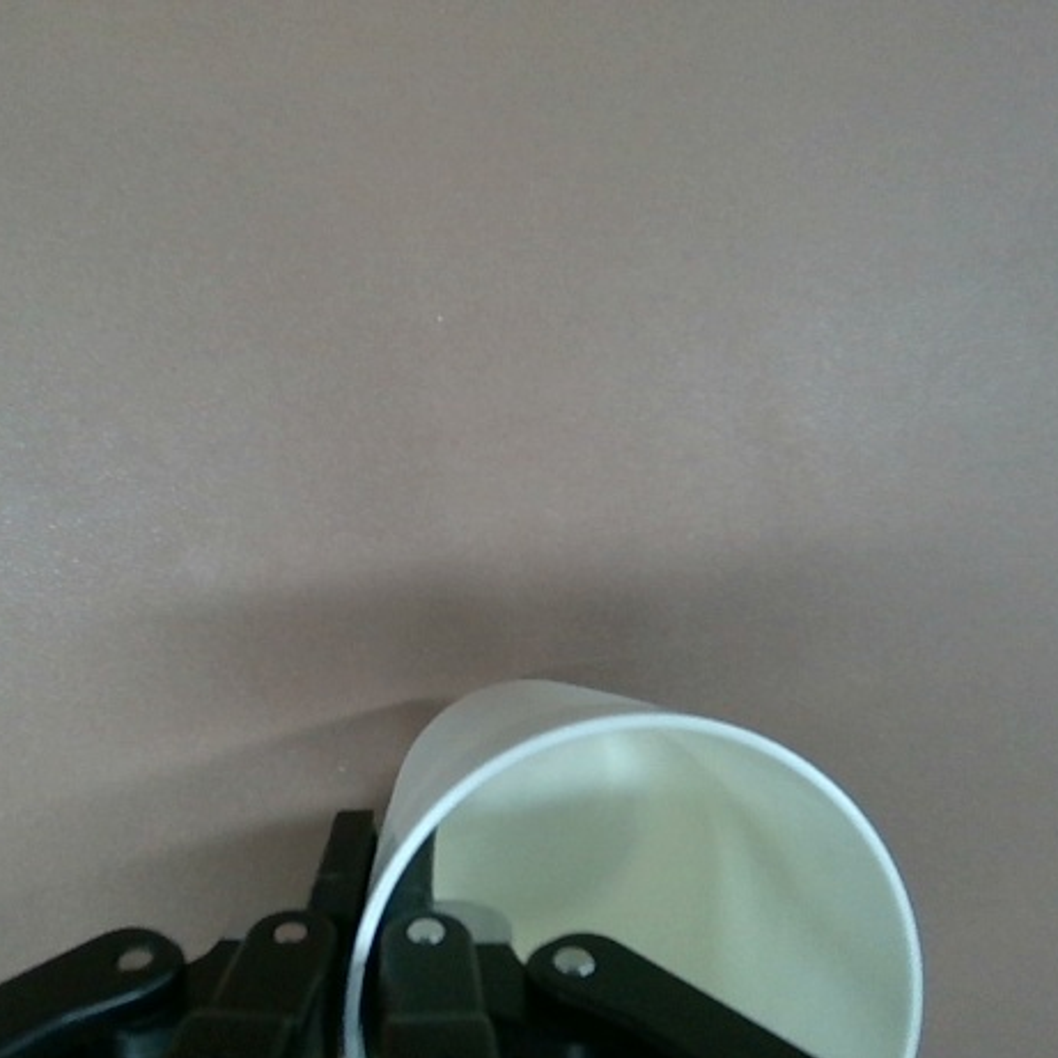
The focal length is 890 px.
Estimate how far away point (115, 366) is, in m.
0.204
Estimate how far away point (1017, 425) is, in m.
0.240
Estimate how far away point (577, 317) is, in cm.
22.1
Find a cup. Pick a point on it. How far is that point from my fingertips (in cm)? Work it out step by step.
Where the fingertips would meet: at (380, 897), depth ≈ 16.4 cm
Cup: at (579, 808), depth ≈ 19.5 cm
Forward = object depth - fingertip depth = 19.5 - 16.4 = 3.1 cm
Right of the fingertips ≈ 4.2 cm
Down from the fingertips ≈ -0.8 cm
Straight-line distance = √(forward² + right² + down²) = √(3.1² + 4.2² + (-0.8)²) = 5.3 cm
